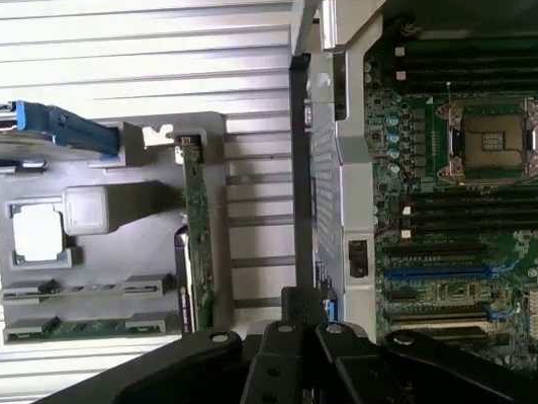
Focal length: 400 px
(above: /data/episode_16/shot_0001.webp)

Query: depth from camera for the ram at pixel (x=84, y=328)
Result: Approximately 370 mm.
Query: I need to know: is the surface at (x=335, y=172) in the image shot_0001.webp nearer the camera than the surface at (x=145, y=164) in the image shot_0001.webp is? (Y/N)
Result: Y.
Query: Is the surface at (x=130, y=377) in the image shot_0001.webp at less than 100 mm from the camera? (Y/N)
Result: Y.
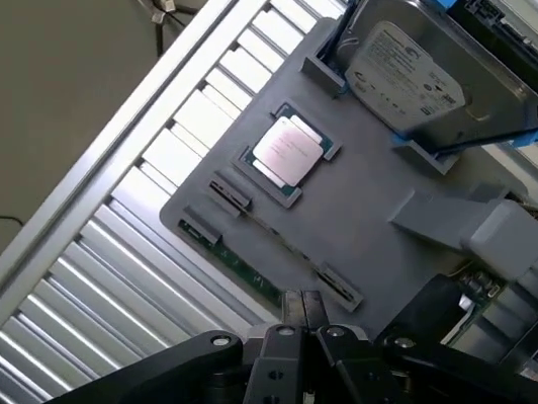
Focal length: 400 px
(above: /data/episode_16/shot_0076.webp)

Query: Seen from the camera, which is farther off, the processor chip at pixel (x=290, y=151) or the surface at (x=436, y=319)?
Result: The processor chip at pixel (x=290, y=151).
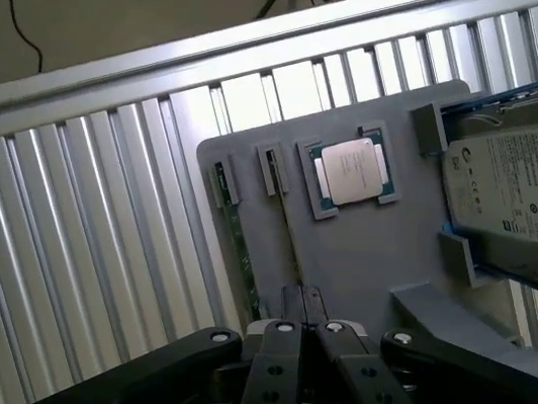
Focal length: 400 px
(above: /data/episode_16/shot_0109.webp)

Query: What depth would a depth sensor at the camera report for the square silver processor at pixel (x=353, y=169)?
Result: Approximately 281 mm.
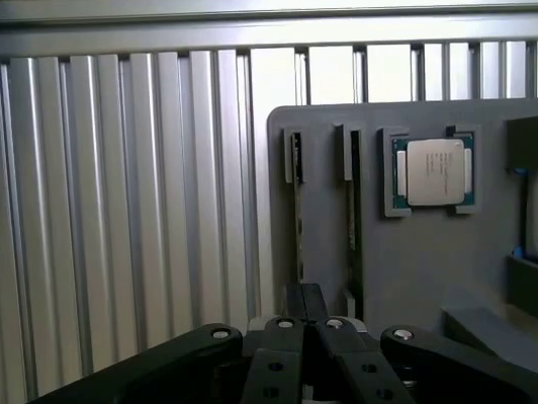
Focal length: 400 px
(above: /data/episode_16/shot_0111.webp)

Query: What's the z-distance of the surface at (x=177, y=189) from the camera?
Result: Approximately 276 mm.
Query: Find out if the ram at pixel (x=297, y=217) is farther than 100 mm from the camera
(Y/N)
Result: Y.
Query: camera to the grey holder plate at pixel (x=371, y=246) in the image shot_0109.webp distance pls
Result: Approximately 300 mm.
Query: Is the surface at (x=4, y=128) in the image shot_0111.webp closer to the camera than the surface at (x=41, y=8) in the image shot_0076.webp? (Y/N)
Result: Y.
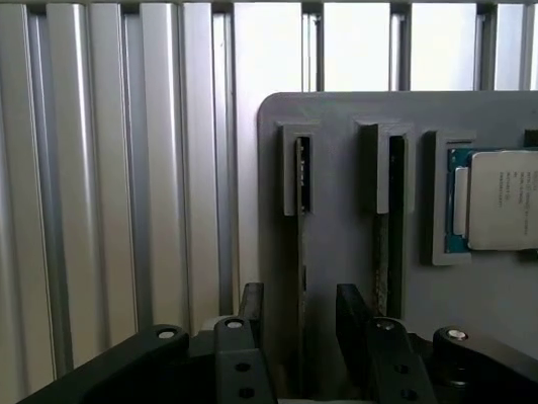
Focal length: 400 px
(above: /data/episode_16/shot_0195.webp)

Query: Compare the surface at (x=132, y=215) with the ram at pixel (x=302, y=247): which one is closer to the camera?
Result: The ram at pixel (x=302, y=247).
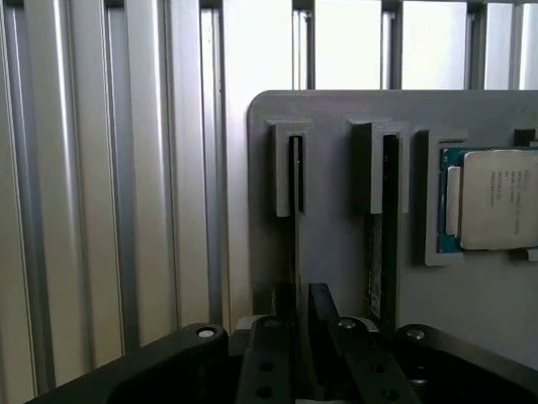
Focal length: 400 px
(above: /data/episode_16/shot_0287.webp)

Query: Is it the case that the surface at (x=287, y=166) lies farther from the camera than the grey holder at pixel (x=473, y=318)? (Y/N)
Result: N.
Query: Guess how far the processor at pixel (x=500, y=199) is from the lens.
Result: Approximately 166 mm.
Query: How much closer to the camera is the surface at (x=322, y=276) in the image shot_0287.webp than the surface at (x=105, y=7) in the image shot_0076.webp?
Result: 985 mm.
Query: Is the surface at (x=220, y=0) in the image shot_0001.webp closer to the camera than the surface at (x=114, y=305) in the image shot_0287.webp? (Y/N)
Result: N.
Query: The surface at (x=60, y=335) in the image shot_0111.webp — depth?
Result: Approximately 283 mm.
